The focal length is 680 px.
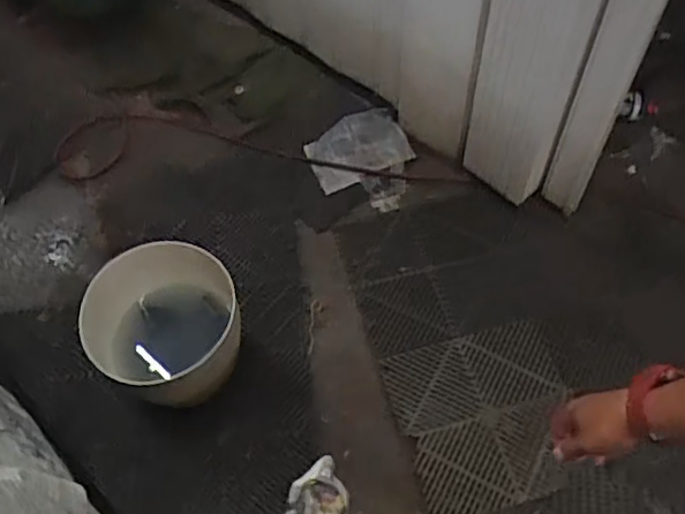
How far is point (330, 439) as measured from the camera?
1542 mm

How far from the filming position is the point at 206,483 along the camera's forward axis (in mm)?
1565

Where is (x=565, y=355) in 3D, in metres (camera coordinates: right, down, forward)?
(0.539, 0.238, 1.652)

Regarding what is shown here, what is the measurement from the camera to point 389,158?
6.306 feet

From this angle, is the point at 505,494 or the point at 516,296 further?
the point at 516,296

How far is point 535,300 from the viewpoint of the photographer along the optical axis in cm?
169.1

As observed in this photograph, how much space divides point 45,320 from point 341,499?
1.245m

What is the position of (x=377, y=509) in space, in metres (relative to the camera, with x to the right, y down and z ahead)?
(0.074, 0.534, 1.443)

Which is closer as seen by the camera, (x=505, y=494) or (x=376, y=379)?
(x=505, y=494)

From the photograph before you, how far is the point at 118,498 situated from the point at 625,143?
1572 millimetres

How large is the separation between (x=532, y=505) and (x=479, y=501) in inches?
4.31

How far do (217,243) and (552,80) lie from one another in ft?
2.952

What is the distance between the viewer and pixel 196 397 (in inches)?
60.08

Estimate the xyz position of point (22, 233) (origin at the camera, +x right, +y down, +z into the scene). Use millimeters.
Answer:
(-828, -61, 1770)

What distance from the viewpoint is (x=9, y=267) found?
1.765 meters

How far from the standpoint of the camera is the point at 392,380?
159.1cm

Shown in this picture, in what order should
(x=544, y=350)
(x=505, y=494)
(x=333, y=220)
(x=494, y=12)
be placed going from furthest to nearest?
(x=333, y=220) > (x=544, y=350) > (x=505, y=494) > (x=494, y=12)

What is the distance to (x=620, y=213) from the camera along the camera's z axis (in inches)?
70.24

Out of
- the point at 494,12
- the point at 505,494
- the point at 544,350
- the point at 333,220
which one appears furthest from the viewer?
the point at 333,220

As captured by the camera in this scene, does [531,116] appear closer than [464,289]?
Yes

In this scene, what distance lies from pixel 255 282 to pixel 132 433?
18.24 inches

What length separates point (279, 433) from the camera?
5.098 feet

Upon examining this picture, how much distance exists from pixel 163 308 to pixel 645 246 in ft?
3.954
